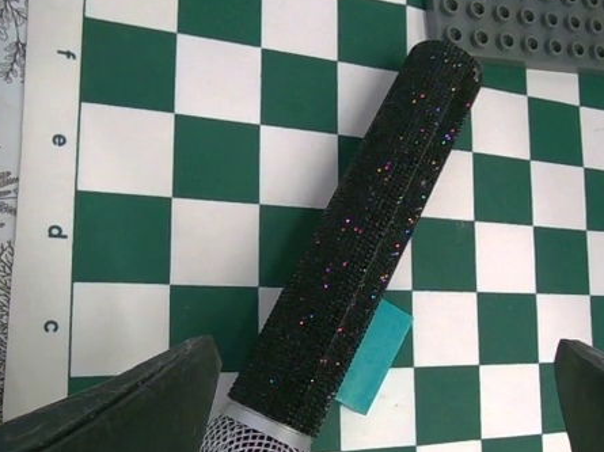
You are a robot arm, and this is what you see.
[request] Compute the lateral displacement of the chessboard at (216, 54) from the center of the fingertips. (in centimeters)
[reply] left by 7.6 cm
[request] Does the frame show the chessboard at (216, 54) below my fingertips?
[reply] no
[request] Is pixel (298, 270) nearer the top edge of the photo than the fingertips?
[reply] yes
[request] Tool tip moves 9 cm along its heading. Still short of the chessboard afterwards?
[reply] yes
